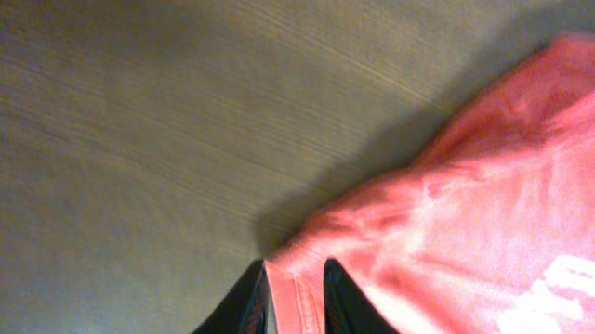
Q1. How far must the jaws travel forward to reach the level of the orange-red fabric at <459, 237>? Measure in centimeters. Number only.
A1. 8.5

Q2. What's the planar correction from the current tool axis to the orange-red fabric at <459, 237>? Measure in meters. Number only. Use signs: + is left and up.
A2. -0.106, -0.056

